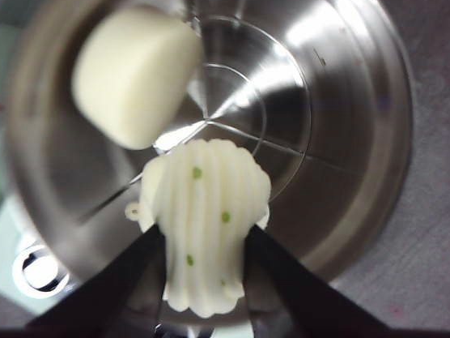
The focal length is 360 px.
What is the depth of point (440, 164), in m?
0.271
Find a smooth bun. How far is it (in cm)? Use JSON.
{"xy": [135, 74], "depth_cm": 14.8}
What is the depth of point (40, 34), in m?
0.136
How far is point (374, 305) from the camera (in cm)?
28.4
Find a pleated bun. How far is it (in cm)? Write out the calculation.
Location: (203, 216)
Edge pixels: (168, 304), (220, 139)
Size in pixels = sqrt((220 - 168)^2 + (304 - 139)^2) = 173 px
Physical size: about 5.4 cm
Depth = focal length * physical size / size in pixels = 360 * 5.4 / 173 = 11.2 cm
